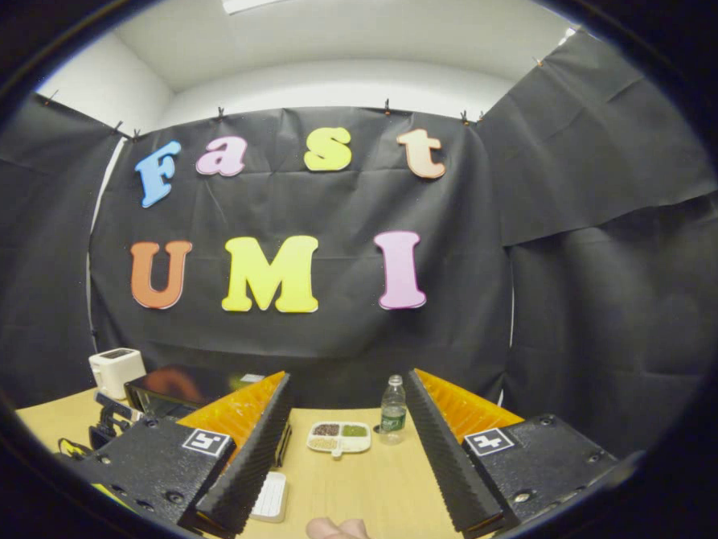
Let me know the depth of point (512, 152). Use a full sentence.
Along the camera's viewing axis, point (512, 152) is 77.8cm out.

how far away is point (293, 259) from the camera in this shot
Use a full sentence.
Point (293, 259) lies at roughly 89.6cm from the camera.

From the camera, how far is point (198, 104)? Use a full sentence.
Point (198, 104) lies at roughly 98.8cm from the camera.

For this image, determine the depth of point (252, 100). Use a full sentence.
The range from the camera to point (252, 100) is 100.3cm.

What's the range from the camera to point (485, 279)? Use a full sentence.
From where the picture was taken, point (485, 279) is about 88.4cm away.

